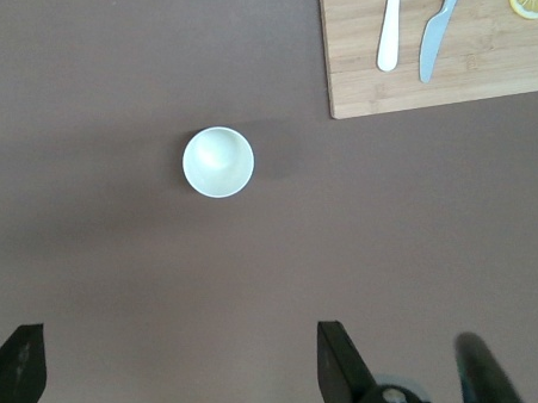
### sideways and vertical correction to aim the gripper at the white plastic cup?
0.9 inches right and 0.6 inches up.

### How far does the hand need to go straight ahead to be even with the white plastic cup?
16.1 inches along the approach axis.

